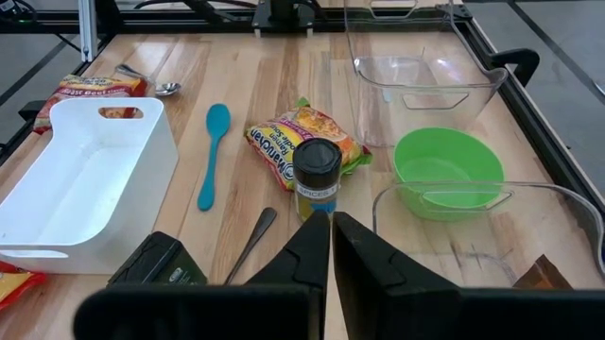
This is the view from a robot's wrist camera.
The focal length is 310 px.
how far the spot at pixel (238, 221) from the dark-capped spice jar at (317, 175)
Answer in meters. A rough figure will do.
Best guess: 0.13 meters.
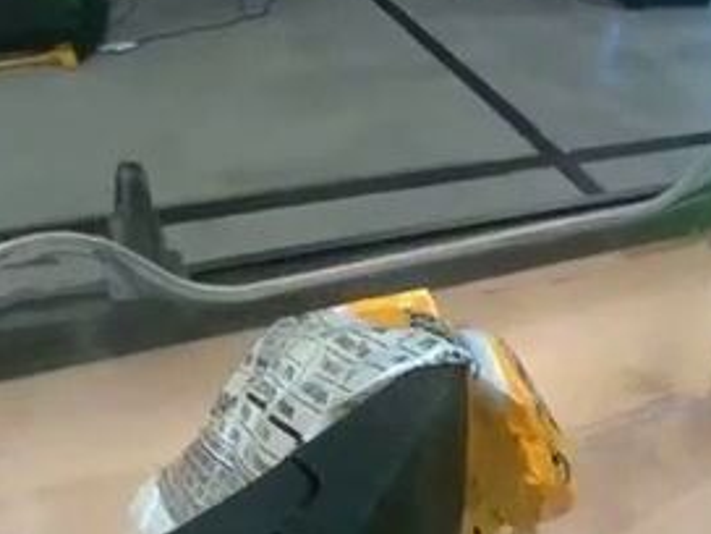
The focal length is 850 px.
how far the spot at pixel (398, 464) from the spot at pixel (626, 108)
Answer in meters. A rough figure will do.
Best guess: 2.87 meters.
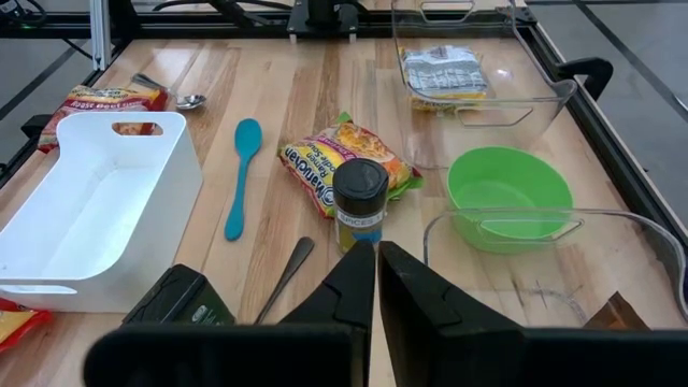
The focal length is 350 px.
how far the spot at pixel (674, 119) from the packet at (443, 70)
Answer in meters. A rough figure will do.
Best guess: 2.20 meters.
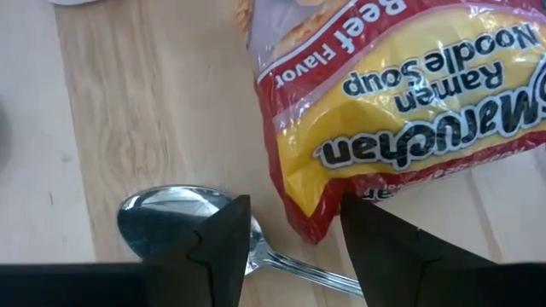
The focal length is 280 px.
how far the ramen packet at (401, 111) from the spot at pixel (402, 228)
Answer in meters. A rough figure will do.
Best guess: 0.04 meters.
